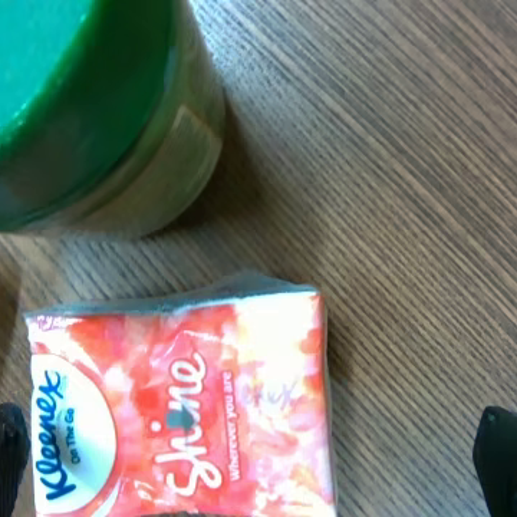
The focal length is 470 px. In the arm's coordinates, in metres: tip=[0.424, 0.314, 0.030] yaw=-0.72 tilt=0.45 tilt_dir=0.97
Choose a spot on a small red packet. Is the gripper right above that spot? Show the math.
Small red packet: pixel (180, 394)
Going straight down, the gripper lands at: (250, 423)
Offset right in the image ≈ -0.014 m
Offset up in the image ≈ 0.006 m
Image right, in the arm's axes = (cos(yaw), sin(yaw)) = (cos(-0.72), sin(-0.72)) = (0.752, -0.659)
Image up, in the arm's axes = (-sin(yaw), cos(yaw)) = (0.659, 0.752)
Move = offset right * image right + offset up * image up = -0.014 * (0.752, -0.659) + 0.006 * (0.659, 0.752) = (-0.007, 0.014) m
Target = tip + move = (0.424, 0.314) + (-0.007, 0.014) = (0.417, 0.328) m
Distance to move = sqrt((-0.007)^2 + 0.014^2) = 0.016 m
Lined up (within 0.02 m)? 0.016 < 0.02, so yes
